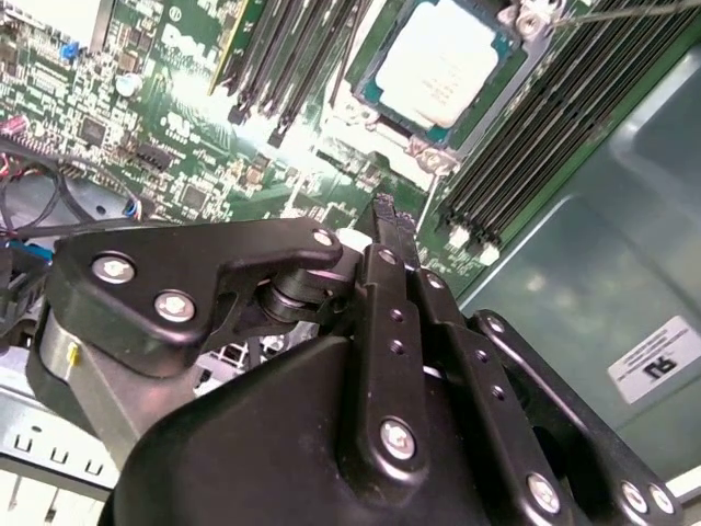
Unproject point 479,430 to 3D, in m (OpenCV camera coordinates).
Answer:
(0.023, 0.030, 0.075)

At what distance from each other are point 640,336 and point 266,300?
12.9 cm

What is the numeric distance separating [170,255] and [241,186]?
0.16 meters

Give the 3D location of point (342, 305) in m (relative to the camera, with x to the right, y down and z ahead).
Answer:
(-0.002, 0.012, 0.116)

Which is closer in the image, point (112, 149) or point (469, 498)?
point (469, 498)

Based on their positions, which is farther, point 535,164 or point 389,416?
point 535,164

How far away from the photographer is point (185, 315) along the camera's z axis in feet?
0.23

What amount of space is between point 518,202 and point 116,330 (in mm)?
207

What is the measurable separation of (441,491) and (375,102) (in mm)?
173

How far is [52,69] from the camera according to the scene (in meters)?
0.20

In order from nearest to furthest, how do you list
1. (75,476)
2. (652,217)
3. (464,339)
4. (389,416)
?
(389,416), (464,339), (652,217), (75,476)

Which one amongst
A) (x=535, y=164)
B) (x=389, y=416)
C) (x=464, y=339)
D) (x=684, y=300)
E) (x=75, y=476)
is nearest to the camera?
(x=389, y=416)

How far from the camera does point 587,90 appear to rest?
0.648 feet

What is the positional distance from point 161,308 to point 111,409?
0.055ft

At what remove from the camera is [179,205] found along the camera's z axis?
24.2 cm

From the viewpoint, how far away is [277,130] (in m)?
0.21

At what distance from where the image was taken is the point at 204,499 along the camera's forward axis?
0.163 ft

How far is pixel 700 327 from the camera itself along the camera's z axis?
5.25 inches

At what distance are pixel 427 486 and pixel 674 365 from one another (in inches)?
4.46

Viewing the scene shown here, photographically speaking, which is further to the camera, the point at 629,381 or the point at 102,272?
the point at 629,381

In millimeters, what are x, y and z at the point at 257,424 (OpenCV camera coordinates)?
(-13, 23, 62)

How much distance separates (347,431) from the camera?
6.4 centimetres

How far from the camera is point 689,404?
126mm
